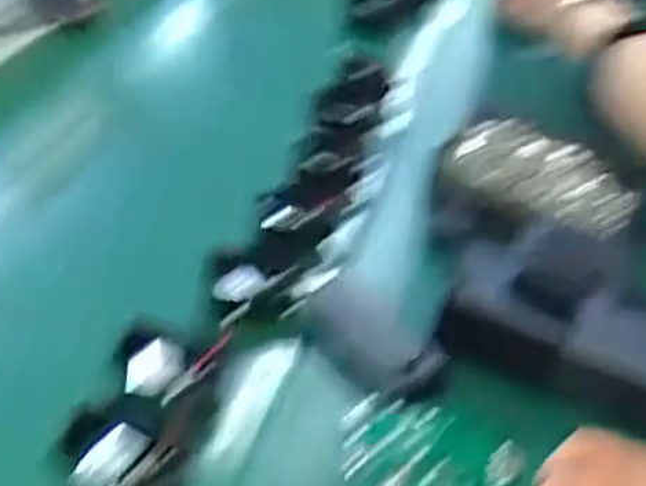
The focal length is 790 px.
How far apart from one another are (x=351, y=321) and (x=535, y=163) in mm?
220

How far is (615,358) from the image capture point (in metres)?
0.485

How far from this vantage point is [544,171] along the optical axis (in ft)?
2.119

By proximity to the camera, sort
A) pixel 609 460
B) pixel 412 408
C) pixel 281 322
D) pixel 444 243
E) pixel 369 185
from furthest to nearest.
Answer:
pixel 369 185
pixel 444 243
pixel 281 322
pixel 412 408
pixel 609 460

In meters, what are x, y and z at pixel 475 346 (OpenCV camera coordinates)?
(0.098, 0.066, 0.502)

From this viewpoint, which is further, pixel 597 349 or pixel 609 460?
pixel 597 349

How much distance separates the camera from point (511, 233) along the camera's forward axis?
602mm

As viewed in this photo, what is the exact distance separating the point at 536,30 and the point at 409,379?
0.459 m

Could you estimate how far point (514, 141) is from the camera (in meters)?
0.657

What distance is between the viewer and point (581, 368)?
19.44 inches

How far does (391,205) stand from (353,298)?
111 millimetres

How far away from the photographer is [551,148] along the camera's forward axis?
0.661 metres

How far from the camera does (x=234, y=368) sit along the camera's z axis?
20.22 inches

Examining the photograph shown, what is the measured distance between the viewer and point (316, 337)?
54.0 centimetres

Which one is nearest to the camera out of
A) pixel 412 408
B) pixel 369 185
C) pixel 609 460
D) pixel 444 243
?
pixel 609 460

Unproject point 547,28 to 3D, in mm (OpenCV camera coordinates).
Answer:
(226, -217, 783)

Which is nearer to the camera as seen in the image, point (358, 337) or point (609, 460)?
point (609, 460)

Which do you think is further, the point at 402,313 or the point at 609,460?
the point at 402,313

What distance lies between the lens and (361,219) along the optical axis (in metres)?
0.643

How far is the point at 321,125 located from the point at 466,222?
171mm

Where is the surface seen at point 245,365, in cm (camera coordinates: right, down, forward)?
(-5.0, 8.0, 51.6)

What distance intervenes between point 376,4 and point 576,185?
47.8cm

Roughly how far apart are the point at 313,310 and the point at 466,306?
11.3 cm
